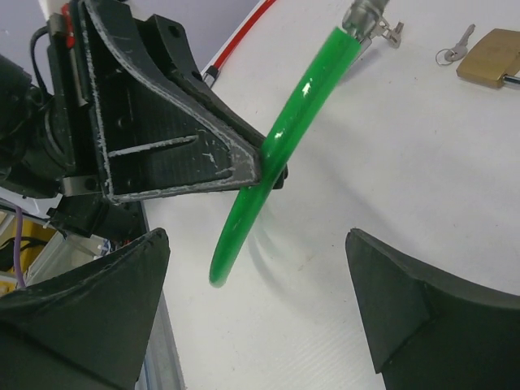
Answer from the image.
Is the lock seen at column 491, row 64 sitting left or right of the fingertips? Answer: I'd say right.
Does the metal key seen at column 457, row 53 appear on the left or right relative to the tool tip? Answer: Right, no doubt.
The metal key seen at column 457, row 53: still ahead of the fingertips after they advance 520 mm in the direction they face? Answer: No.
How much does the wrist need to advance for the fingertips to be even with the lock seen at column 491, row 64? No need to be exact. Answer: 17 cm from the fingertips.
